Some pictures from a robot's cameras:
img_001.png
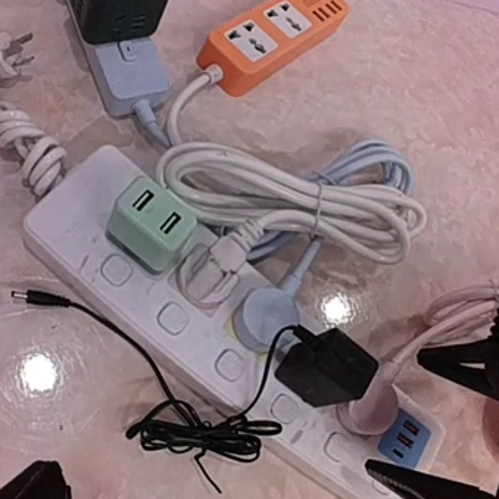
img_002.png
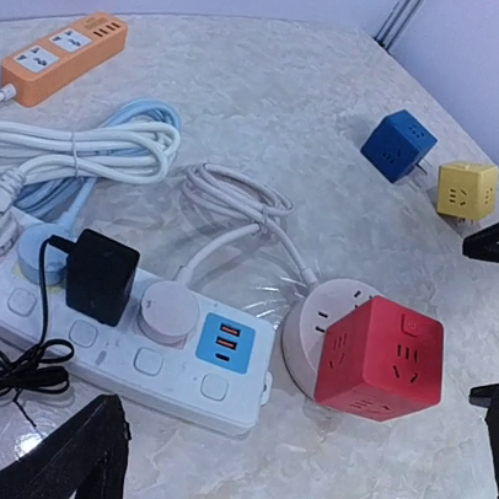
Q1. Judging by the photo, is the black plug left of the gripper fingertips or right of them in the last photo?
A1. left

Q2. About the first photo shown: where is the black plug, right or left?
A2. right

